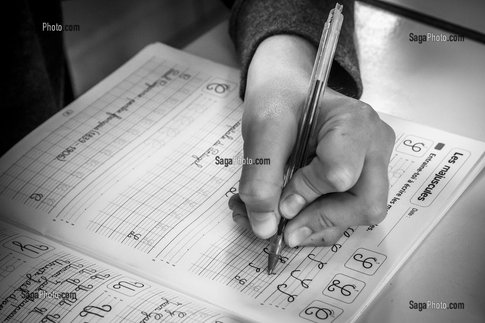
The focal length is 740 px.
Prompt: Hey, how wide's the ballpoint pen seen at column 308, row 118?
Response: ~0.7cm.

Prompt: What's the distance to the ballpoint pen seen at column 308, row 118 from the camera position?
Response: ~33.4cm.

